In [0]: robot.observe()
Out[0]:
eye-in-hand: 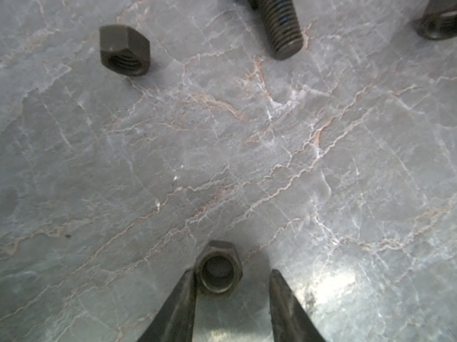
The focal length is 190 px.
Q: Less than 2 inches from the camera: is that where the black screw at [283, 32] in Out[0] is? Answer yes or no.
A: No
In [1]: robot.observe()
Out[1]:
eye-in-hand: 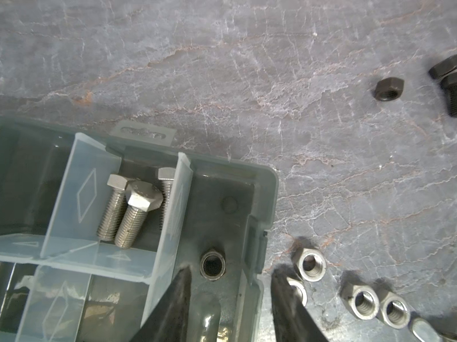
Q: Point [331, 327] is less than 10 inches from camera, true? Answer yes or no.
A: Yes
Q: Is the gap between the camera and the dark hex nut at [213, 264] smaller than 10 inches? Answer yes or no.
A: Yes
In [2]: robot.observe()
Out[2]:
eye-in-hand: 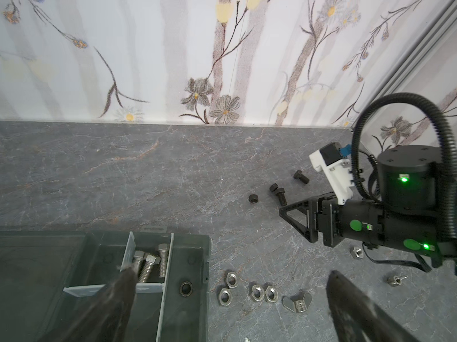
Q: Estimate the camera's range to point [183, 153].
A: Approximately 20.1 inches
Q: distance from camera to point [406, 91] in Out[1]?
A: Approximately 7.8 inches
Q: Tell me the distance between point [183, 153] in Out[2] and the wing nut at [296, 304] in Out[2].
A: Approximately 15.7 inches
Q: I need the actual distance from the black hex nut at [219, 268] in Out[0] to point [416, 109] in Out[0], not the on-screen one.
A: Approximately 5.2 inches
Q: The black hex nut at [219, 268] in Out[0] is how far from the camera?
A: Approximately 3.9 inches
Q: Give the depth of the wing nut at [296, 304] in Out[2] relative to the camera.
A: Approximately 13.7 inches
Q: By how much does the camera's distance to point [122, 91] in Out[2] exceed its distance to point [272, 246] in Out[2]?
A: Approximately 3.7 inches
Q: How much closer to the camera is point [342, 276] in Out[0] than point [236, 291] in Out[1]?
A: 2.4 inches
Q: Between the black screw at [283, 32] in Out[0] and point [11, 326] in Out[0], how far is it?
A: Approximately 7.5 inches
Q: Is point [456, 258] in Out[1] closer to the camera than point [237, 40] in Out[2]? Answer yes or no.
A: Yes
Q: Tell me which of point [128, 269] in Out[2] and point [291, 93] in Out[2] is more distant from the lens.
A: Point [291, 93] in Out[2]
